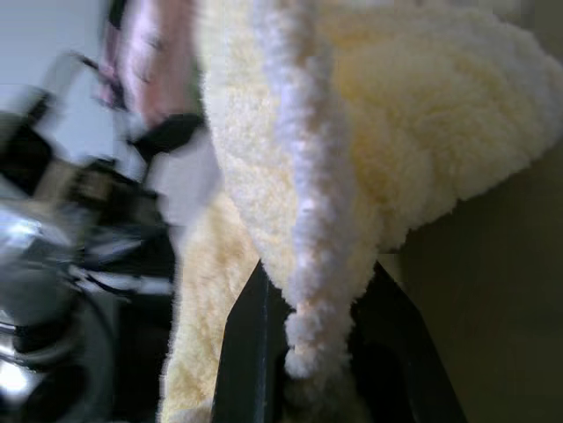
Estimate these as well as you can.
Question: Depth to the towel near <308, 265>, please.
Answer: 0.057m

Question: How far away from the viewer does the spot at <541, 68> sit?
Answer: 0.073m

Question: Tell me how far into the scene the spot at <398, 213> sits, measured from the camera.
Answer: 0.068m

Question: Is it more than 0.035m from the camera to the spot at <382, 198>? Reply YES or NO.
Answer: YES

Question: Is the spot at <274, 318> less than 0.1m away from where the picture was taken? Reply YES or NO.
Answer: YES

Question: Could you estimate how far the spot at <478, 65> is from the camera?
Answer: 0.072m

Question: Measure how far the spot at <274, 318> and the towel near <308, 265> are from each other.
Answer: 0.012m

Question: Compute the norm of the vector from the spot at <478, 65> to the spot at <398, 213>.
Answer: 0.036m

